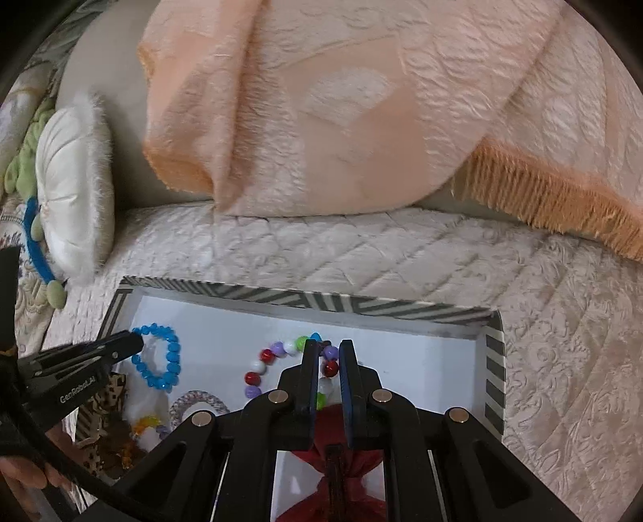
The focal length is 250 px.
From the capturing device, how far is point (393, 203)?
18.6 centimetres

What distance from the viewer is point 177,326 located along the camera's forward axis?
0.193 meters

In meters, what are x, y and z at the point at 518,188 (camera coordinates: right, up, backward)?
(0.135, 0.067, -0.123)

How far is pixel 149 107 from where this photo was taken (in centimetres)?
14.4

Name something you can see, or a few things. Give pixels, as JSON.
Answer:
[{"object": "rainbow bead bracelet", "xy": [277, 361]}]

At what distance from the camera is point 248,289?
0.496 feet

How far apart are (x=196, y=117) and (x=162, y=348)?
0.209 meters

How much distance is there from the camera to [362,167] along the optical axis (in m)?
0.164

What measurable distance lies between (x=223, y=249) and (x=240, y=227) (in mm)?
32

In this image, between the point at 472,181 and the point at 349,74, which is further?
the point at 472,181

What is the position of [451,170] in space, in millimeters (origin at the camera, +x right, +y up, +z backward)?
(83, 74, -134)

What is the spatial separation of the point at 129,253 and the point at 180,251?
149mm

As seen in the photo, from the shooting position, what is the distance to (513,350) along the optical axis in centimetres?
12.1

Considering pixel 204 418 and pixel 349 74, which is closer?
pixel 204 418

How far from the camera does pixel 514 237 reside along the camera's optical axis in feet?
0.526

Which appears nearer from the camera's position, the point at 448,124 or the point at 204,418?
the point at 204,418

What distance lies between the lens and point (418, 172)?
0.484 feet

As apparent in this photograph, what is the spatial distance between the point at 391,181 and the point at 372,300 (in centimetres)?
9.4
